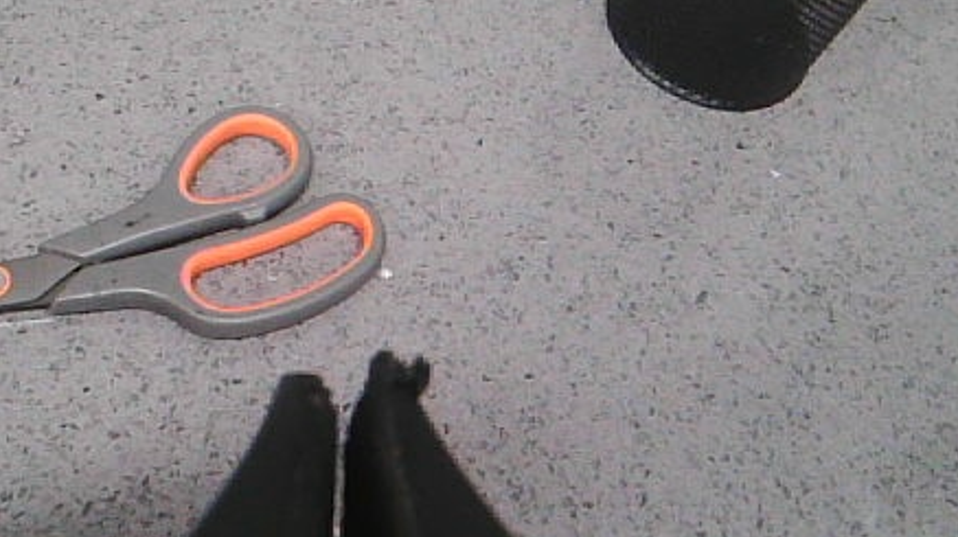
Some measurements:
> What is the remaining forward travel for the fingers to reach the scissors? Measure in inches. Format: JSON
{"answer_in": 8.0}
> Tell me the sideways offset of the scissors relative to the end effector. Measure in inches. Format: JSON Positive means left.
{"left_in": 2.4}
